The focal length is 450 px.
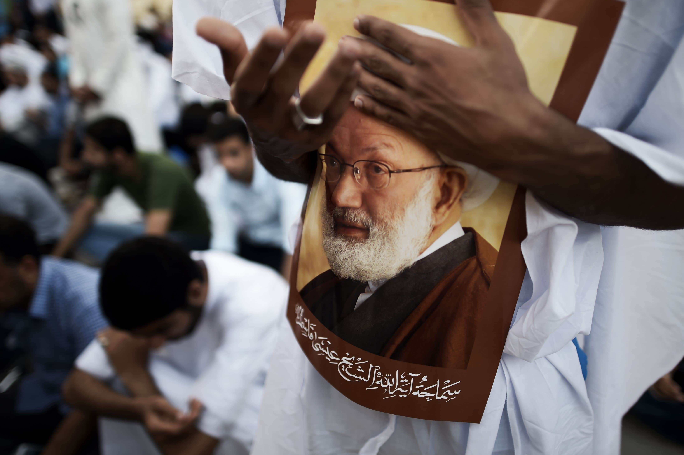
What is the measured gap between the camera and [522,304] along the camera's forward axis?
58 cm

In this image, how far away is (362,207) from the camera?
555 millimetres

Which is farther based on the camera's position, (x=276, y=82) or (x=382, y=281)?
(x=382, y=281)

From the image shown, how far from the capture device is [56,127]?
431cm

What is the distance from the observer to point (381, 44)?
0.48 metres

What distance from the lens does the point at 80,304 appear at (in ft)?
5.35

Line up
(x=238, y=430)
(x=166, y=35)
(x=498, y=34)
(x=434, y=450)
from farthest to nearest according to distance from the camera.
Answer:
(x=166, y=35), (x=238, y=430), (x=434, y=450), (x=498, y=34)

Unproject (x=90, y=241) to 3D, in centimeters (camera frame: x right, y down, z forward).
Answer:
(-152, 9, 274)

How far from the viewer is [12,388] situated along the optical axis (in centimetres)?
183

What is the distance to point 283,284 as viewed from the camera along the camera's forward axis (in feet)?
5.35

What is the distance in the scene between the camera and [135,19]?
31.3 ft

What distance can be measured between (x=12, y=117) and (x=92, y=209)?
271cm

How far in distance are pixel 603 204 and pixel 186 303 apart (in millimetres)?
1203

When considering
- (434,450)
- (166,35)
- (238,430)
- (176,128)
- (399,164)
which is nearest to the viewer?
(399,164)

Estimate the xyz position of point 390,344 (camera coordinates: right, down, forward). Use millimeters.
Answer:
(61, 148, 575)

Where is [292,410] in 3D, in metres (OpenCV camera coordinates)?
(-0.08, 0.29, 0.72)

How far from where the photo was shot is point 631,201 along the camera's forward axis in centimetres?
49

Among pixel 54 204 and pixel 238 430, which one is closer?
pixel 238 430

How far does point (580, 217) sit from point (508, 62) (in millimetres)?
196

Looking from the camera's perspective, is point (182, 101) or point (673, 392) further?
point (182, 101)

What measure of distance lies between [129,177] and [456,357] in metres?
2.43

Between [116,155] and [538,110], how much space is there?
2424mm

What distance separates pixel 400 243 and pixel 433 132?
143mm
